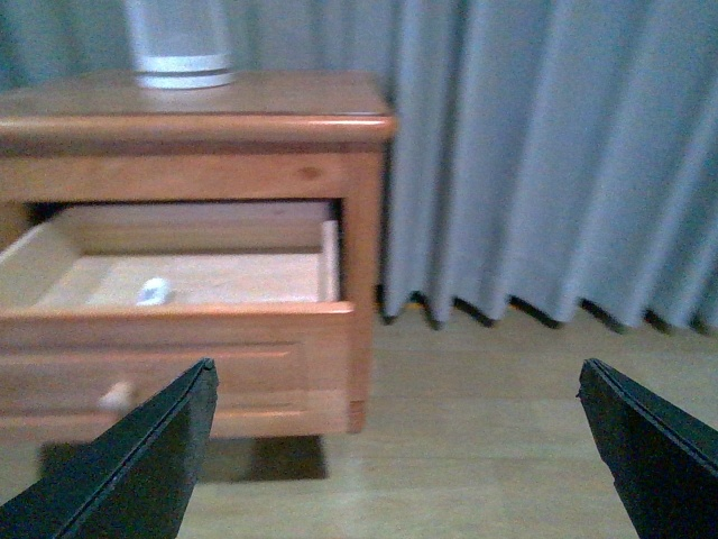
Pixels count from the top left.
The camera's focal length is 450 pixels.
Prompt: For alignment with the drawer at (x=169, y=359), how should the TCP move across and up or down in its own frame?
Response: left by 0.17 m, down by 0.18 m

